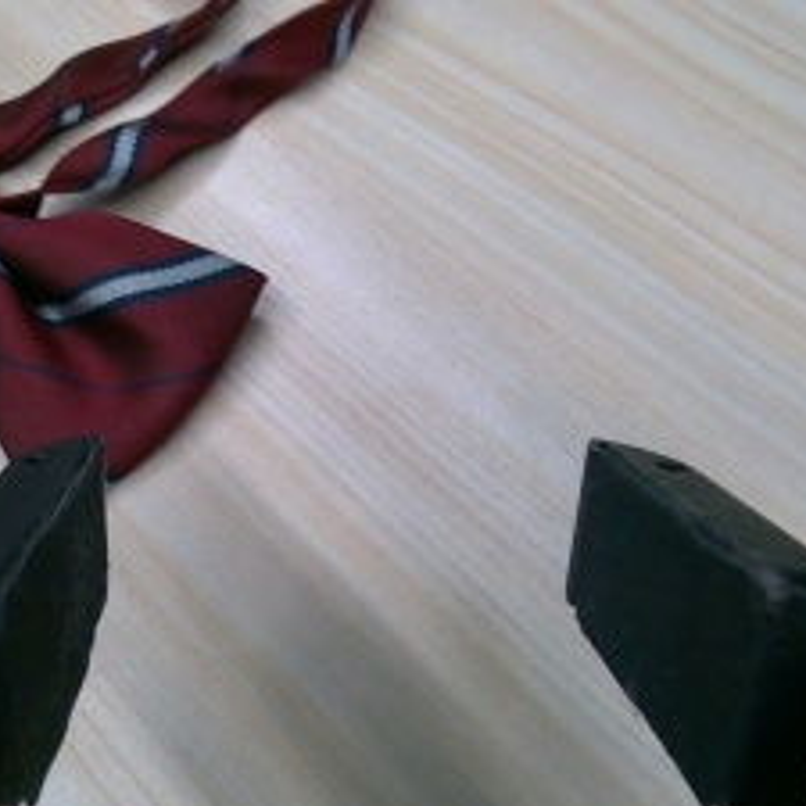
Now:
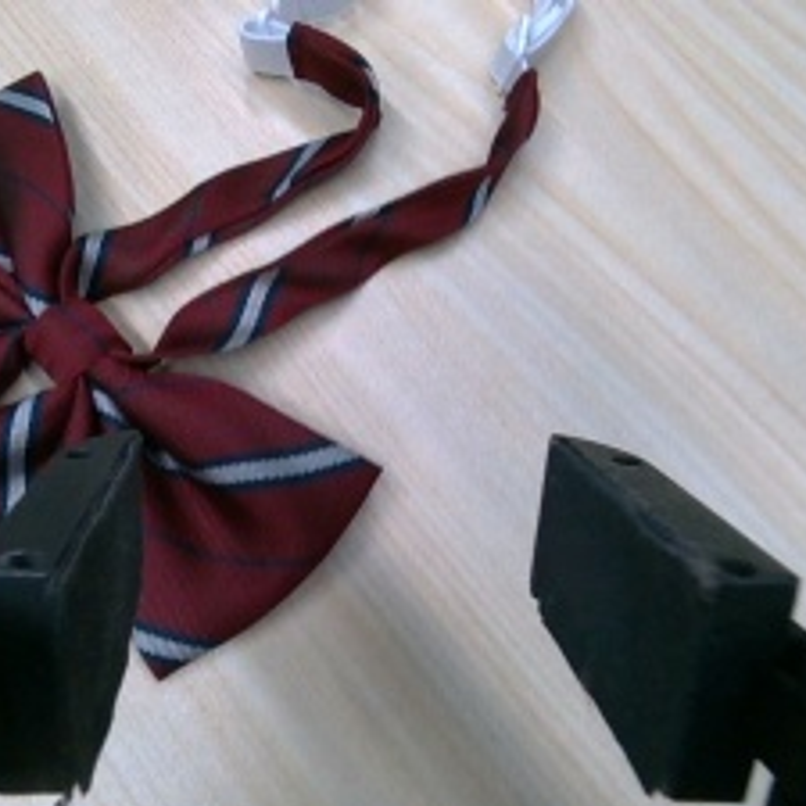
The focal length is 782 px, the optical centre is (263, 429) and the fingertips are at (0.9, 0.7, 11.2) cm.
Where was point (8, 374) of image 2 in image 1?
out of view
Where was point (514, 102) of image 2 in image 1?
out of view
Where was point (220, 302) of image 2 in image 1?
[91, 150]
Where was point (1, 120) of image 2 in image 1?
out of view
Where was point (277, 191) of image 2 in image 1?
[143, 61]
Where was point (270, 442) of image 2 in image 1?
[146, 256]
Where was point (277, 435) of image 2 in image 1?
[154, 250]
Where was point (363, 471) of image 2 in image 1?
[246, 277]
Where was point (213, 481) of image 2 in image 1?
[91, 306]
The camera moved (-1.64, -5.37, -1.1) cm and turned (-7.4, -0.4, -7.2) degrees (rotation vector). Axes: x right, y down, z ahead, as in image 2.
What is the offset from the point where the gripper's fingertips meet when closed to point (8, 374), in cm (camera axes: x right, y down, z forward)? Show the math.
Match in image 1: out of view, so can't triangulate
Estimated depth ≈ 16.0 cm
Right of the camera = (x - centre x) · depth / focal length = (8 - 263) · 16.0 / 782 = -5.2 cm
Down from the camera = (y - centre y) · depth / focal length = (374 - 429) · 16.0 / 782 = -1.1 cm
From the fingertips = (right, down, depth) - fingertips = (-5.2, -1.1, 16.0) - (0.9, 0.7, 11.2) = (-6.1, -1.8, 4.8) cm
Between the fingers? no
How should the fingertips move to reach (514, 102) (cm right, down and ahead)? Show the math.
Match in image 1: out of view, so can't triangulate
Estimated depth ≈ 17.1 cm
Right of the camera = (x - centre x) · depth / focal length = (514 - 263) · 17.1 / 782 = 5.5 cm
Down from the camera = (y - centre y) · depth / focal length = (102 - 429) · 17.1 / 782 = -7.2 cm
From the fingertips = (right, down, depth) - fingertips = (5.5, -7.2, 17.1) - (0.9, 0.7, 11.2) = (4.6, -7.9, 5.9) cm
Between the fingers? no
